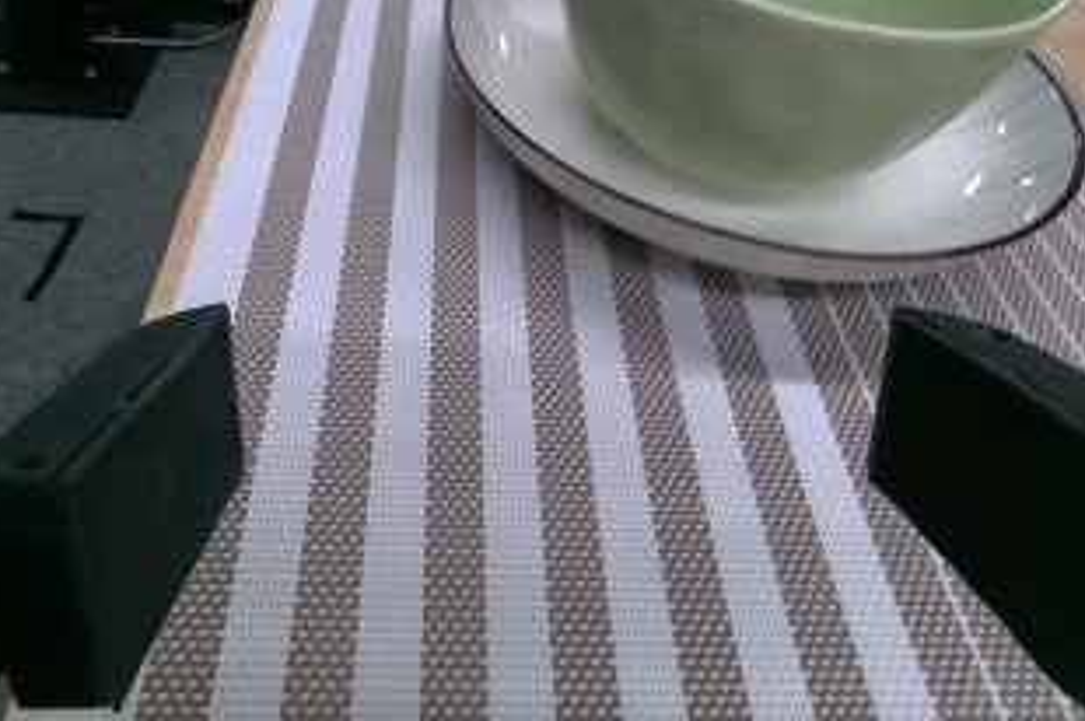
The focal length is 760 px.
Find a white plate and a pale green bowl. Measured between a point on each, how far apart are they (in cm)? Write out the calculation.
White plate: at (981, 187), depth ≈ 21.2 cm
Pale green bowl: at (754, 43), depth ≈ 15.1 cm
Offset in the image plane ≈ 8.8 cm
Depth offset = 21.2 − 15.1 = 6.1 cm
Distance = √(offset in the image plane² + depth offset²) = √(8.8² + 6.1²) = 10.7 cm
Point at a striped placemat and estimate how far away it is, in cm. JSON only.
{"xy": [558, 519], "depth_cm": 15.0}
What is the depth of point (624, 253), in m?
0.20
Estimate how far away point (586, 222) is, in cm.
20.8
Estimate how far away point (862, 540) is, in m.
0.15
